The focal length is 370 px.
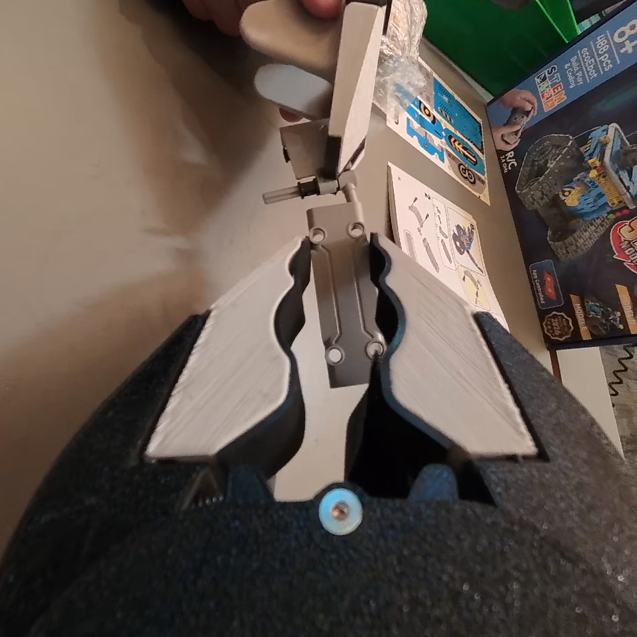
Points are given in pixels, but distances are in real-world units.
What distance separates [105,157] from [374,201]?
175mm

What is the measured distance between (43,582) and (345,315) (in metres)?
0.105

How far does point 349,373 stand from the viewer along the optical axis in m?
0.141

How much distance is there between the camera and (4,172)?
14.1 cm

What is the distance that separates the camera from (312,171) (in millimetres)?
148

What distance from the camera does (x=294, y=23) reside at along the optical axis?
139mm

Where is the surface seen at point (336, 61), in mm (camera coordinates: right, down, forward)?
(8, -103, 135)

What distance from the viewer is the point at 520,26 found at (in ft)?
1.145

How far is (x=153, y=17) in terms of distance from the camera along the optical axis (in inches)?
7.33

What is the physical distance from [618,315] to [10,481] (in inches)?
17.58

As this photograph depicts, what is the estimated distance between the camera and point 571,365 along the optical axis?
0.434m

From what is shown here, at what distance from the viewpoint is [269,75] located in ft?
0.563

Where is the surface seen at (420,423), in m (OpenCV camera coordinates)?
(0.019, 0.019, 0.069)

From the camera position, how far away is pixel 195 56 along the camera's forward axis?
0.197 meters

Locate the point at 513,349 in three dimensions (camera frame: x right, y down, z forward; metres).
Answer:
(0.045, 0.006, 0.081)

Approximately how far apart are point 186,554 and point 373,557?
0.024 m

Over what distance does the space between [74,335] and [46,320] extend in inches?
0.41
